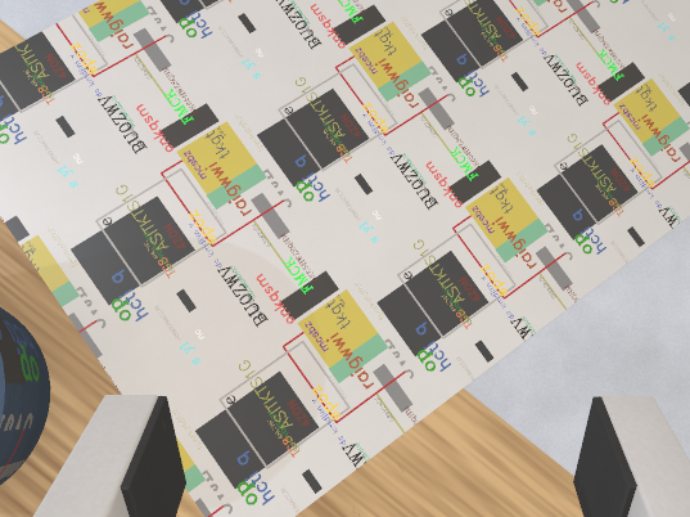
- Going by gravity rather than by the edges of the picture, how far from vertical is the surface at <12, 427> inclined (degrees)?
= 5
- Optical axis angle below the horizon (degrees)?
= 78
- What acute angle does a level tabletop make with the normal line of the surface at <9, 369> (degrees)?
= 3
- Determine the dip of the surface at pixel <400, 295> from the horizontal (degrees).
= 0
